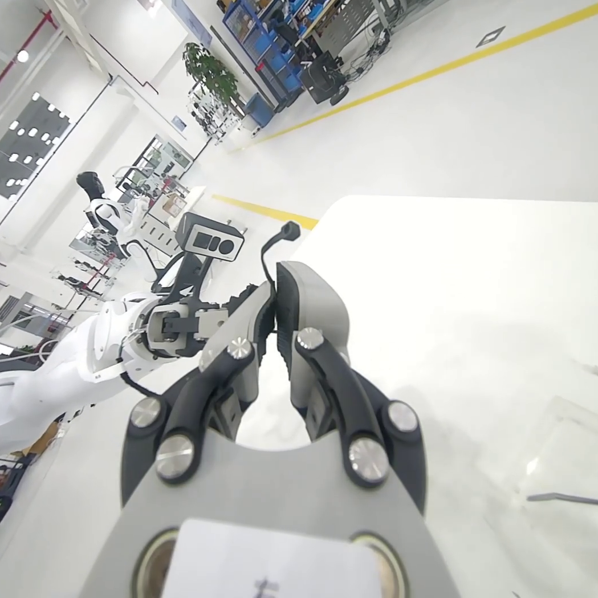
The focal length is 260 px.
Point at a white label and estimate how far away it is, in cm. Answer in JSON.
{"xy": [218, 559], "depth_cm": 4.4}
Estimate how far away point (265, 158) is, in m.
3.884
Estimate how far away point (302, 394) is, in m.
0.090
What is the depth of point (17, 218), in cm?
512.6
